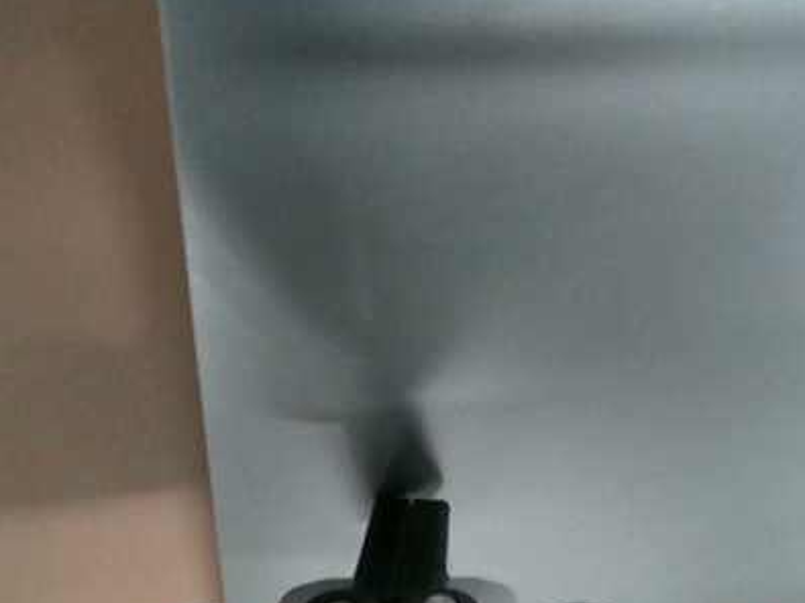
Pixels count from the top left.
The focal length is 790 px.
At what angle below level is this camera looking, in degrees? 55
